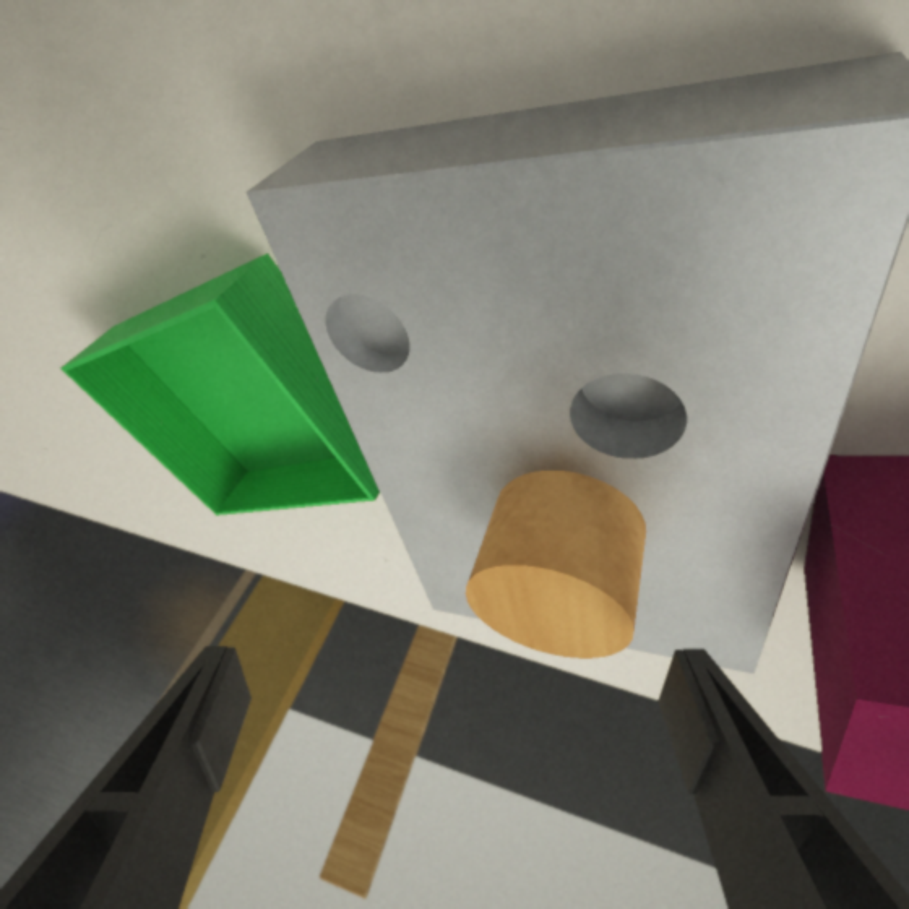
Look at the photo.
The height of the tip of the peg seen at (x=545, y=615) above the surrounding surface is 27 mm.
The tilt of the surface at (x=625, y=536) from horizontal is 90°.
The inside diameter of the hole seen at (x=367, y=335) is 19 mm.
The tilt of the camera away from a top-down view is 50°.
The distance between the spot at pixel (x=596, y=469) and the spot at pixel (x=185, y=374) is 145 mm.
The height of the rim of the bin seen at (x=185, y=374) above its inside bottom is 22 mm.
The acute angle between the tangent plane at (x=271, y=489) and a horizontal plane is 90°.
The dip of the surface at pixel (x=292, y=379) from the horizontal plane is 90°.
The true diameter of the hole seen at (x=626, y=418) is 23 mm.
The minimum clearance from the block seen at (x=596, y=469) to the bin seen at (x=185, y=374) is 6 mm.
